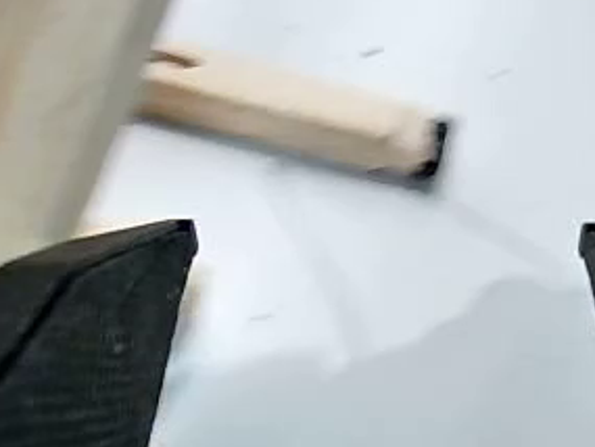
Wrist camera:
| the point at [387, 374] depth (centimeters) | 21.3 |
| the point at [253, 143] to the point at [337, 166] straight line (centimeters) | 3.8 |
| the point at [303, 140] range from camera (centimeters) | 27.9 |
| the point at [318, 372] distance from the point at [284, 145] (centimeters) | 11.1 |
| the point at [253, 143] depth from viewpoint (centimeters) | 28.2 |
| depth diff the point at [284, 145] - the point at [318, 372] (centimeters) | 7.2 |
